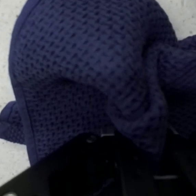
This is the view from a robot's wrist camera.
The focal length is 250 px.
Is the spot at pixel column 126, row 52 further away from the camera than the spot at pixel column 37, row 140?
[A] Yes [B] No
B
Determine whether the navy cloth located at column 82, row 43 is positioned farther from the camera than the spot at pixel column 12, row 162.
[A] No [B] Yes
A
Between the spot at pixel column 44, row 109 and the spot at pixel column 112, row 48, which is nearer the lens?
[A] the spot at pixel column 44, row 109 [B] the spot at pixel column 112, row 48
B
